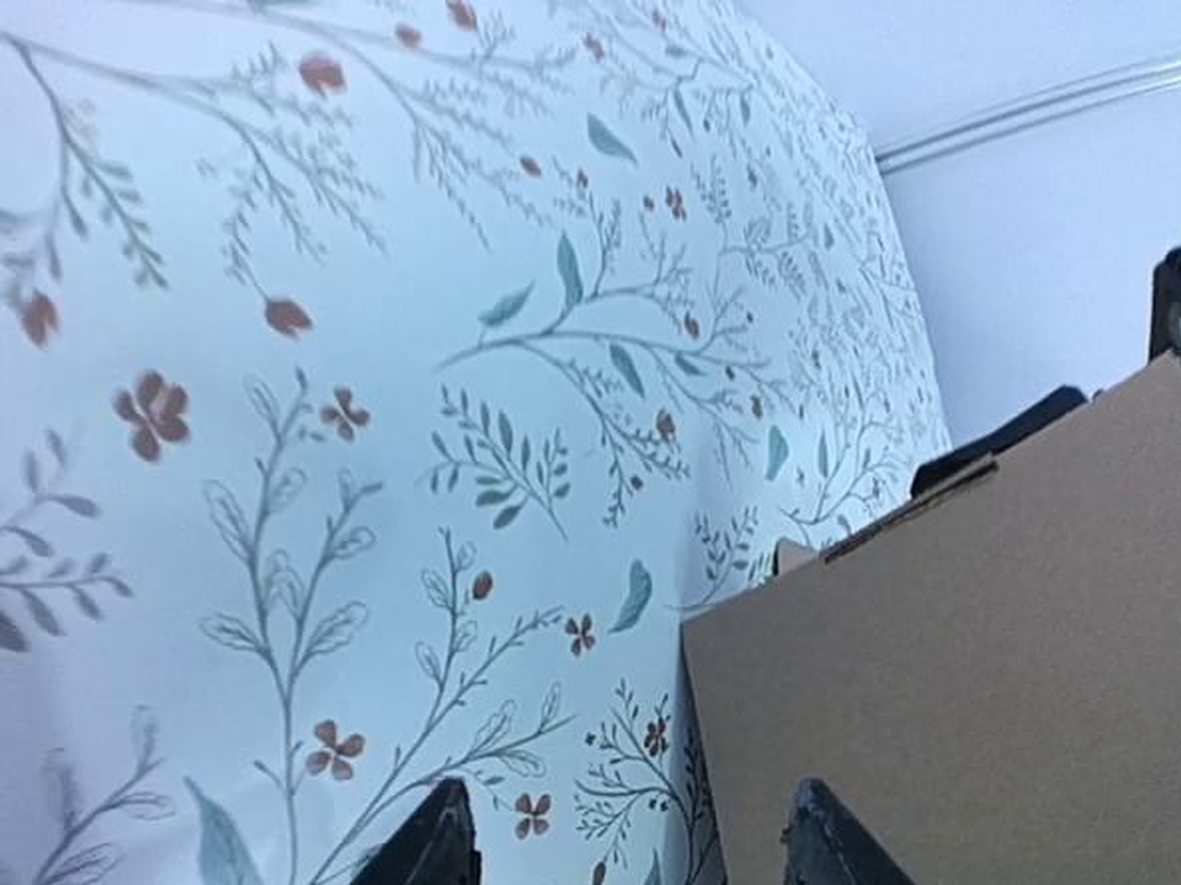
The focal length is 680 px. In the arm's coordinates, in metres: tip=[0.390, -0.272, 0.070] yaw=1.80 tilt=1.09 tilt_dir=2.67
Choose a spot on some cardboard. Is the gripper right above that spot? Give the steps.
Cardboard: at (1022, 675)
Where the gripper would land: (380, 761)
Offset right in the image: about 0.111 m
Offset up in the image: about 0.017 m
Image right, in the arm's axes = (cos(yaw), sin(yaw)) = (cos(1.80), sin(1.80)) = (-0.227, 0.974)
Image up, in the arm's axes = (-sin(yaw), cos(yaw)) = (-0.974, -0.227)
Move = offset right * image right + offset up * image up = 0.111 * (-0.227, 0.974) + 0.017 * (-0.974, -0.227) = (-0.042, 0.104) m
Target = tip + move = (0.390, -0.272) + (-0.042, 0.104) = (0.348, -0.168) m
Length of the move = sqrt((-0.042)^2 + 0.104^2) = 0.112 m
Lined up (within 0.02 m)? 0.112 >= 0.02, so no
